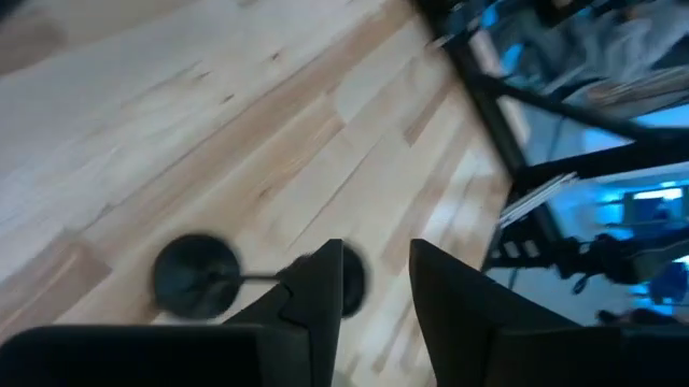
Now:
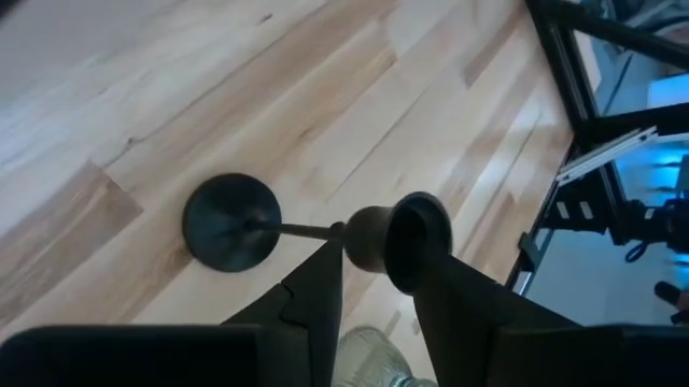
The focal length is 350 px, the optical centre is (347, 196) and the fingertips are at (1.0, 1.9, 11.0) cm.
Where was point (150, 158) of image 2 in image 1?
[122, 222]
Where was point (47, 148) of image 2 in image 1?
[28, 218]
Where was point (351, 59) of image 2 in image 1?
[303, 127]
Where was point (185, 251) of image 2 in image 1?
[153, 304]
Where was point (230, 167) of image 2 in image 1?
[197, 226]
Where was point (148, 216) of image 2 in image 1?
[118, 275]
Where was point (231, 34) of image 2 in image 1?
[197, 113]
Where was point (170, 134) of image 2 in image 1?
[141, 200]
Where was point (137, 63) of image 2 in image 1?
[111, 142]
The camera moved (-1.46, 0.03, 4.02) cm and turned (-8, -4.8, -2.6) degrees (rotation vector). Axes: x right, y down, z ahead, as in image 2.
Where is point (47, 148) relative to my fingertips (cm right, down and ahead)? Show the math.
In image 1: (28, 218)
Lens distortion: small
With the camera's turn undone = (28, 218) rotated by (8, 4.8, 2.6) degrees = (77, 156)
Shift in x = 77 - 47 = 30 px
Pixels from centre = 77 - 347 = -270 px
Depth = (focal length · move right - pixels from centre · move ahead) / shift = (350 · (-1.46) - (-270) · 4.02) / 30 = (-511 - (-1085.4)) / 30 = 574.4 / 30 = 19.1 cm
Right of the camera ≈ -16.6 cm
Down from the camera ≈ -2.7 cm
Offset = (right, down, depth) - fingertips = (-16.6, -2.7, 19.1) - (1.0, 1.9, 11.0) = (-17.6, -4.6, 8.1) cm
Would closing now pinch that exact spot? no
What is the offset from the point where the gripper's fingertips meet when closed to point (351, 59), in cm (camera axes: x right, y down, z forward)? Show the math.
In image 1: (303, 127)
Lens distortion: small
With the camera's turn undone = (303, 127) rotated by (8, 4.8, 2.6) degrees = (336, 74)
Shift in x = 336 - 351 = -15 px
Pixels from centre = 336 - 347 = -11 px
Depth = (focal length · move right - pixels from centre · move ahead) / shift = (350 · (-1.46) - (-11) · 4.02) / (-15) = (-511 - (-44.22)) / (-15) = -466.78 / (-15) = 31.1 cm
Right of the camera = (x - centre x) · depth / focal length = (351 - 347) · 31.1 / 350 = 0.4 cm
Down from the camera = (y - centre y) · depth / focal length = (59 - 196) · 31.1 / 350 = -12.2 cm
Offset = (right, down, depth) - fingertips = (0.4, -12.2, 31.1) - (1.0, 1.9, 11.0) = (-0.6, -14.1, 20.1) cm
Would closing now pinch that exact spot? no
